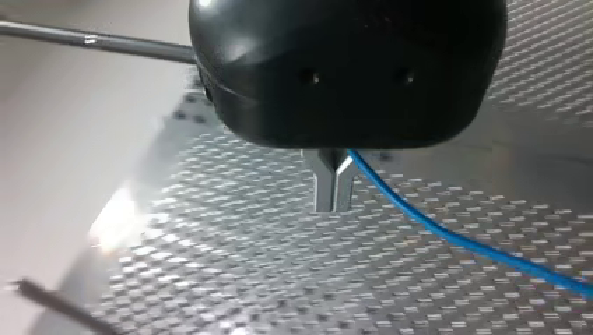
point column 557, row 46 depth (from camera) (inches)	21.4
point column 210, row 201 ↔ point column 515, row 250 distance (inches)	12.3
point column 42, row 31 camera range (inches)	29.8
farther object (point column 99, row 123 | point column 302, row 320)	point column 99, row 123
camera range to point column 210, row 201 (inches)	18.7
